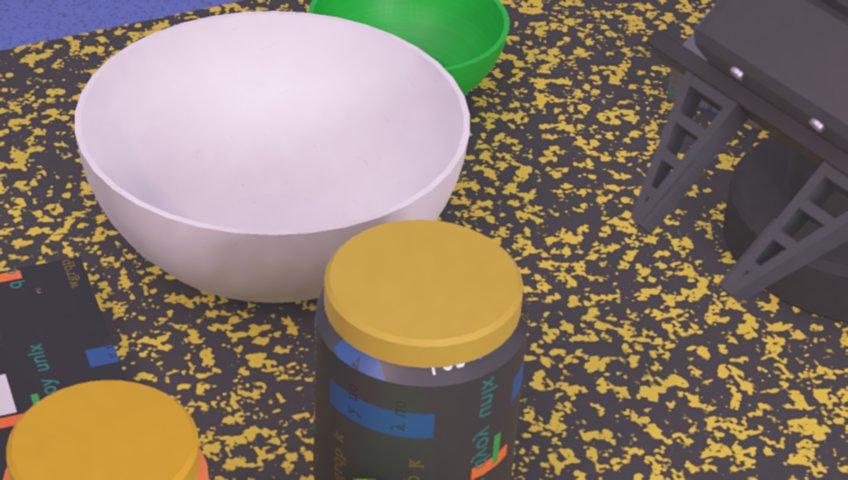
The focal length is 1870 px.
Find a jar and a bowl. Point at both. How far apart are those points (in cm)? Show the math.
Jar: at (418, 356), depth ≈ 73.8 cm
Bowl: at (267, 146), depth ≈ 100.6 cm
Gap in the image plane ≈ 12.7 cm
Depth gap = 100.6 - 73.8 = 26.8 cm
Distance = sqrt(gap in the image plane^2 + depth gap^2) = sqrt(12.7^2 + 26.8^2) = 29.7 cm
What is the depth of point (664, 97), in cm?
109.3
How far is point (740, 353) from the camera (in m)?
0.917
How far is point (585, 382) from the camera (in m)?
0.895
